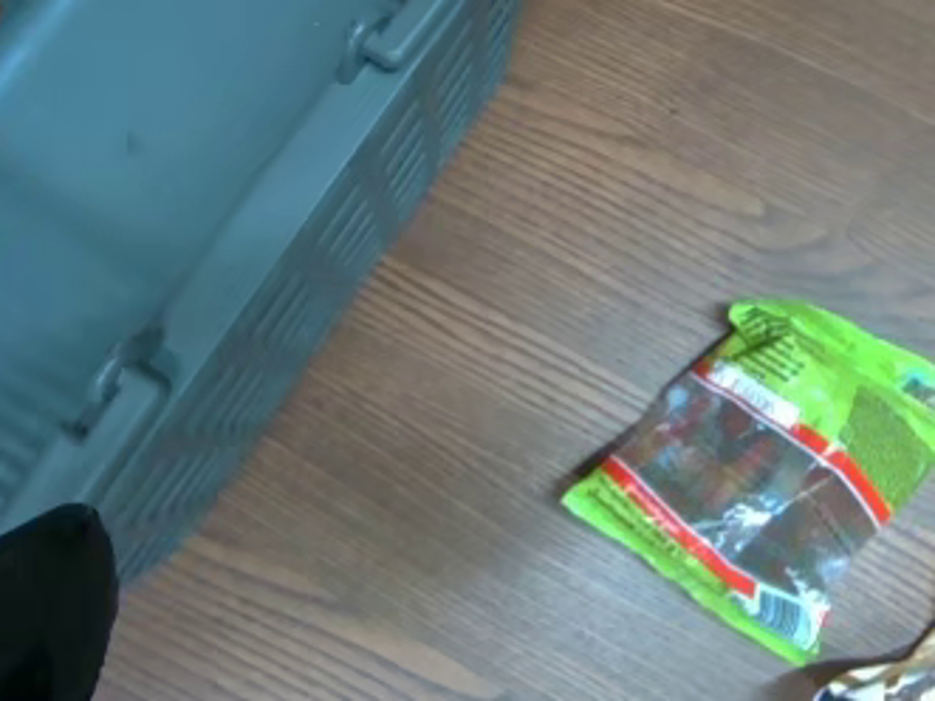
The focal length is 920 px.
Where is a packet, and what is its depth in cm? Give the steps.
Pixel: (795, 433)
Opposite edges: (681, 586), (860, 328)
Apparent size = √((860 − 681)² + (586 − 328)²) = 314 px
Real size ≈ 15.8 cm
Distance = focal length × real size ÷ apparent size = 920 × 15.8 ÷ 314 = 46.3 cm
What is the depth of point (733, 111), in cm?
52.5
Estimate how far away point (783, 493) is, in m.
0.439
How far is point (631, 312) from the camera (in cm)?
49.5
